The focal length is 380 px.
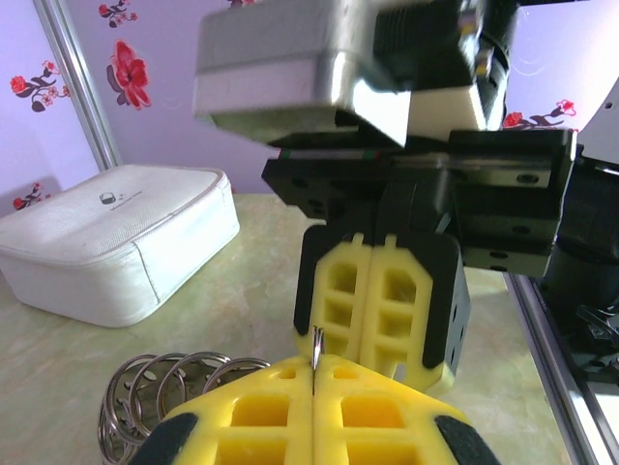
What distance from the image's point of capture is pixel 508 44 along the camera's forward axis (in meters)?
0.16

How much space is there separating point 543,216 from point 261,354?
0.30 metres

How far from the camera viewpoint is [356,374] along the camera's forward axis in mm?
79

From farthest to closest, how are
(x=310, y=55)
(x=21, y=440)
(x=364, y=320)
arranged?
(x=21, y=440)
(x=364, y=320)
(x=310, y=55)

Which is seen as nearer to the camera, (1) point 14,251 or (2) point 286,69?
(2) point 286,69

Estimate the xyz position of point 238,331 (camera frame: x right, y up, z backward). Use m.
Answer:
(-0.075, -0.104, -0.398)

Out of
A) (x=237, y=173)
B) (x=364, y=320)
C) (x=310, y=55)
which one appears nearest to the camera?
(x=310, y=55)

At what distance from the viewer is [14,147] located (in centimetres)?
61.3

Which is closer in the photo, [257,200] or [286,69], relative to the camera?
[286,69]

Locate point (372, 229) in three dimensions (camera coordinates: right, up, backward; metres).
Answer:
(0.021, 0.001, -0.126)

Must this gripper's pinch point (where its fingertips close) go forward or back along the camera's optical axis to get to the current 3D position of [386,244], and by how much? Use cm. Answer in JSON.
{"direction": "forward", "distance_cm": 2.5}

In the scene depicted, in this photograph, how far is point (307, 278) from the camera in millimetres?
132

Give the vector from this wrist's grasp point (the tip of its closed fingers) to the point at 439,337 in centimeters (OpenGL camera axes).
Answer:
(3.7, -0.1, -1.4)

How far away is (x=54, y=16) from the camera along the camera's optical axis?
2.147 ft

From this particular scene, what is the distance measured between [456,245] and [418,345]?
31mm

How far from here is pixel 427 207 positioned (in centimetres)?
11.7

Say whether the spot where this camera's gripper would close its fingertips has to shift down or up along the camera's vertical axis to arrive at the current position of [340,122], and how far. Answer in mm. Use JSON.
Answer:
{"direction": "up", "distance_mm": 56}

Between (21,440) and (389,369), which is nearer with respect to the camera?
(389,369)

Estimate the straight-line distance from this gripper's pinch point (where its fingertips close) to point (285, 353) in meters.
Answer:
0.29

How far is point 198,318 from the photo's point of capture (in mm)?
422

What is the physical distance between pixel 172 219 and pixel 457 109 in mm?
395

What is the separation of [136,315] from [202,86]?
0.39 metres

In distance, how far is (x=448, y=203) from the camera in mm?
121

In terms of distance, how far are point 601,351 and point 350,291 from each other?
0.32m

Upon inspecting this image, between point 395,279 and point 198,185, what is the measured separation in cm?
44.6

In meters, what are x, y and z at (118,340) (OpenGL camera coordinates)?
(-0.205, -0.116, -0.404)

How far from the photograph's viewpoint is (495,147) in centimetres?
11.8
